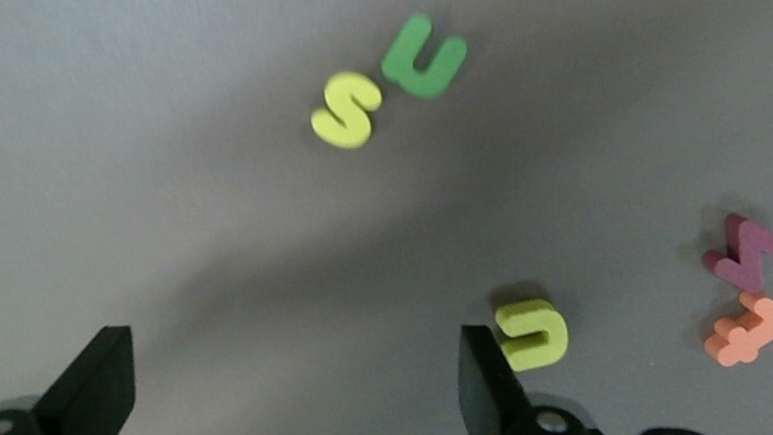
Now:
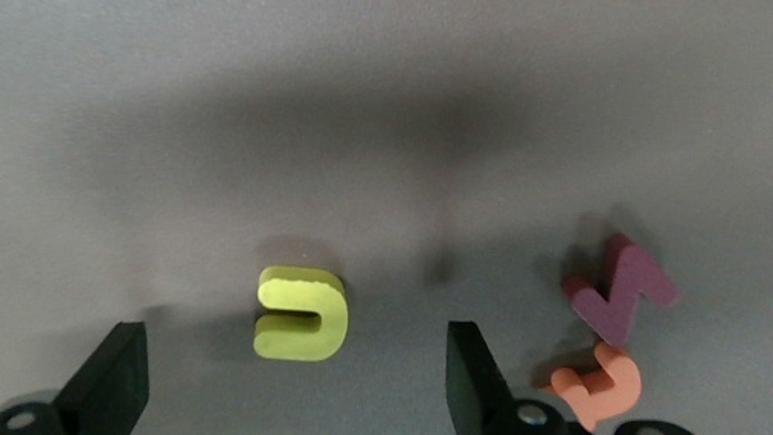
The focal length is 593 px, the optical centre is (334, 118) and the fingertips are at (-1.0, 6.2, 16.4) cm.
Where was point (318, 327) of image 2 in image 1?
[547, 340]
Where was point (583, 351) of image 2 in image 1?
[731, 302]
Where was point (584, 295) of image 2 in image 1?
[721, 263]
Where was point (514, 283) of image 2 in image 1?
[666, 267]
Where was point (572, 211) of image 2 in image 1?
[693, 207]
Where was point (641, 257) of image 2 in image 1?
[753, 226]
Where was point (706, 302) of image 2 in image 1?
out of view
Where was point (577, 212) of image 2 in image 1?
[697, 207]
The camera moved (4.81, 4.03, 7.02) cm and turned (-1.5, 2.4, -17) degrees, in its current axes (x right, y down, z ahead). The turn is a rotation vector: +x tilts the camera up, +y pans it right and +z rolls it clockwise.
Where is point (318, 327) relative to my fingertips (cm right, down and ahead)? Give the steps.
Match in image 1: (547, 340)
Lens distortion: small
With the camera's turn undone = (547, 340) rotated by (1.5, -2.4, 17) degrees = (448, 368)
Disparity in x = 448 − 318 = 130 px
Pixels from centre = 448 − 334 = 114 px
Depth = (focal length × move right − pixels from centre × move ahead) / disparity = (593 × 4.81 − 114 × 7.02) / 130 = (2852.33 − 800.28) / 130 = 2052.05 / 130 = 15.8 cm
Right of the camera = (x − centre x) × depth / focal length = (318 − 334) × 15.8 / 593 = -0.4 cm
Down from the camera = (y − centre y) × depth / focal length = (327 − 118) × 15.8 / 593 = 5.6 cm
Offset = (right, down, depth) − fingertips = (-0.4, 5.6, 15.8) − (-1.0, 6.2, 16.4) = (0.6, -0.6, -0.6) cm
Between the fingers? yes
